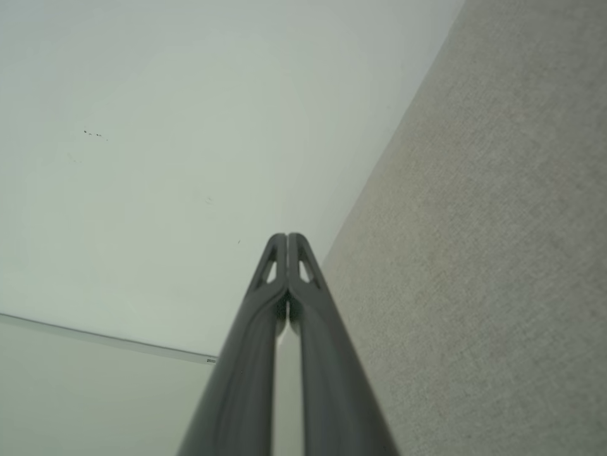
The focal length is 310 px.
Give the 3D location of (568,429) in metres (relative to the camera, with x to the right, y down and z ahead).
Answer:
(0.120, 0.091, 0.139)

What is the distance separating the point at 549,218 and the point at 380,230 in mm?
189

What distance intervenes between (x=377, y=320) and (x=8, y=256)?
35.66 inches

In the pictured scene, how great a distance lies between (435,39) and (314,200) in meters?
0.36

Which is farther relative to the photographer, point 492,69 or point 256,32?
point 256,32

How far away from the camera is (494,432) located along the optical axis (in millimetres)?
170

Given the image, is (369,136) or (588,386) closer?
(588,386)

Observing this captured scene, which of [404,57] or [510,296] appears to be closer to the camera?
[510,296]

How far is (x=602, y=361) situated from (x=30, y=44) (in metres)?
0.76

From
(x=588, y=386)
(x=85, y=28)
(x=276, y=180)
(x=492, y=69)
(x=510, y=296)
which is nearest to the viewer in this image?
(x=588, y=386)

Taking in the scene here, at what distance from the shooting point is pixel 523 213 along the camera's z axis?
18.3cm

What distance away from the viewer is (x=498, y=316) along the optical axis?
0.601 ft

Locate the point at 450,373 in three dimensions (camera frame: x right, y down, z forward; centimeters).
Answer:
(9.7, 9.6, 20.6)

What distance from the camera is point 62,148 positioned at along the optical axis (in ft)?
1.87

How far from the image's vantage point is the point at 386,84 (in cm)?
54.3

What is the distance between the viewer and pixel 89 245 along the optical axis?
0.70 m

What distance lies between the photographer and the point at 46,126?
54.3 centimetres

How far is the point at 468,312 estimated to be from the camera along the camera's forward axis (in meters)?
0.20

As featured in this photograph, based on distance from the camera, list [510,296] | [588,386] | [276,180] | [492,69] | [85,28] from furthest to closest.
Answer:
[276,180] → [85,28] → [492,69] → [510,296] → [588,386]

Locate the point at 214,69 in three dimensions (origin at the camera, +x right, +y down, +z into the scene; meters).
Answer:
(-0.157, -0.278, 0.523)

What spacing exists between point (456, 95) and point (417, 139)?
0.192 feet

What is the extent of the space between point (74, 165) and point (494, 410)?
747mm

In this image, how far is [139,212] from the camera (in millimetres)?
666
